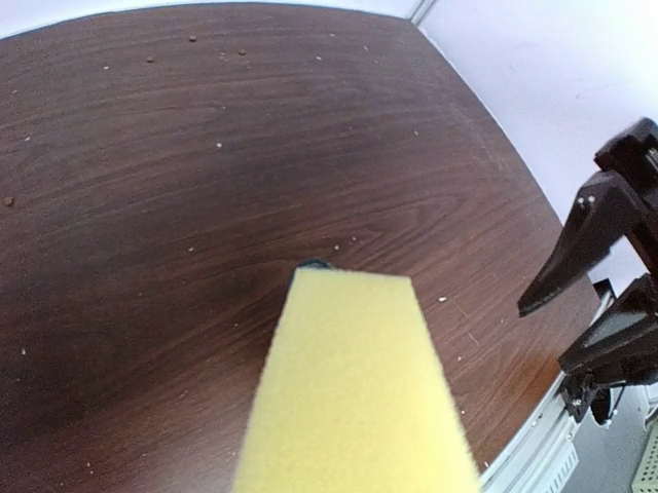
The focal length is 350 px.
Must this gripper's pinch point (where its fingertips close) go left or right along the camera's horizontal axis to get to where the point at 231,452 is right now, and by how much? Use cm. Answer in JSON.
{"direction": "left", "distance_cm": 7.8}

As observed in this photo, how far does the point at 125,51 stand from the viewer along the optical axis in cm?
30.8

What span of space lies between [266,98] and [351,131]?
0.349ft

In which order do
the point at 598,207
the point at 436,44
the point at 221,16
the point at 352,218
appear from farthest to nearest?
the point at 436,44
the point at 221,16
the point at 352,218
the point at 598,207

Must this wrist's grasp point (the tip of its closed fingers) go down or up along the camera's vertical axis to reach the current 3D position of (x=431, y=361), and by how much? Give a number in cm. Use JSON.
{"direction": "up", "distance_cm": 3.4}

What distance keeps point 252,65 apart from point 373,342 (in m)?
0.415

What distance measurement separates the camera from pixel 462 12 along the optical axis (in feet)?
1.939

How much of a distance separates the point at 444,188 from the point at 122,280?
1.215ft

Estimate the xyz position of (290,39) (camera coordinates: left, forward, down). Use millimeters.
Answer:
(68, 427, -311)

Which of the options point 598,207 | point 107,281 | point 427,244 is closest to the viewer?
point 598,207

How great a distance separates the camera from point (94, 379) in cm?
19.4

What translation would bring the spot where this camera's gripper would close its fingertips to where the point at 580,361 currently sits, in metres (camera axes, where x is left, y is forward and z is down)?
(-0.118, 0.043, -0.002)

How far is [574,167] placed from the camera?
0.528 m

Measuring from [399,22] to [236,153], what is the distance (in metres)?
0.536

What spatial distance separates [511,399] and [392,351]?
362 mm

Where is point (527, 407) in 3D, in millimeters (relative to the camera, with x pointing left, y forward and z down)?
(-225, 343, 178)

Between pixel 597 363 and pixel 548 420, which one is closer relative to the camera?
pixel 597 363

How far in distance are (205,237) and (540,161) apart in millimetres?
603

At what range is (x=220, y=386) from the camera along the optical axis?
0.760 feet

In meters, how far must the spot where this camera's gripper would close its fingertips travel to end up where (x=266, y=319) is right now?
0.183

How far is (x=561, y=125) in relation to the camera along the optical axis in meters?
0.523

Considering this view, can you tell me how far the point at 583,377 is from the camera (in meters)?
0.377

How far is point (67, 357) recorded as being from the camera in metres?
0.190

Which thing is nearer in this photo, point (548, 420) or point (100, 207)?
point (100, 207)

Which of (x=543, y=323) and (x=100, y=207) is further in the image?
(x=543, y=323)

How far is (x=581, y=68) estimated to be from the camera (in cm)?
45.2

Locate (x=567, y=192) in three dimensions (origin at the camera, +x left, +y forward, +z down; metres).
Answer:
(-0.437, 0.556, -0.123)
